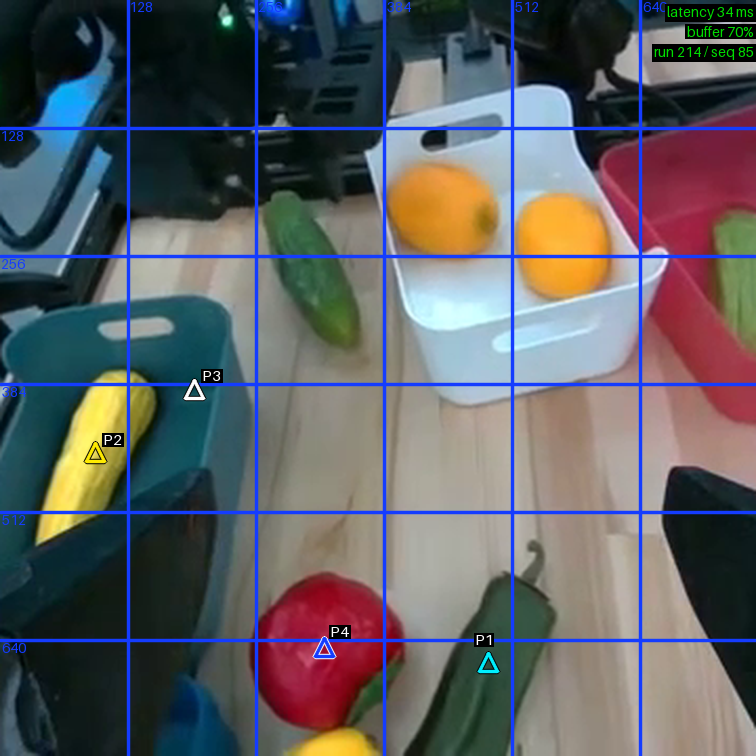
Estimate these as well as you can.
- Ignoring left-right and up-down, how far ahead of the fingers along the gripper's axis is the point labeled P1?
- Around 0.140 metres.
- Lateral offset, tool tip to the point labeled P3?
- 0.131 metres to the left.
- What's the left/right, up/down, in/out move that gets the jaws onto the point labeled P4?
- 0.033 metres to the left; 0.143 metres down; 0.131 metres forward.
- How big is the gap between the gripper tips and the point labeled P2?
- Around 0.334 metres.
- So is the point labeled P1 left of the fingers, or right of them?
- Right.
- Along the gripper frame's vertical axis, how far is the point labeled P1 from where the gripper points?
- 0.159 metres down.
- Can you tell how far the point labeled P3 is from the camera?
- Around 0.442 metres.
